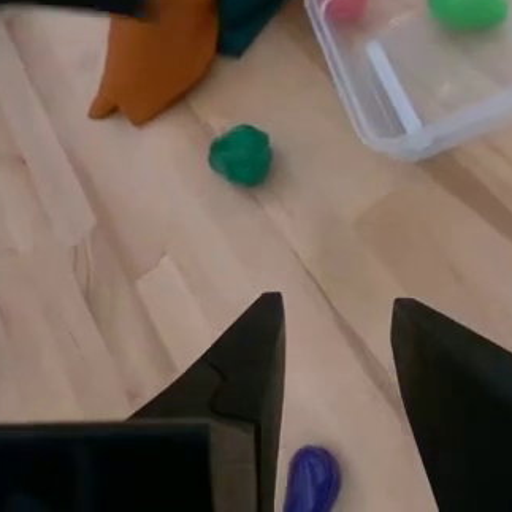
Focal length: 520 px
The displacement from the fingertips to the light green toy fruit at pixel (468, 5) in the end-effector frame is 4.9 in right, 3.2 in up and 12.6 in forward.
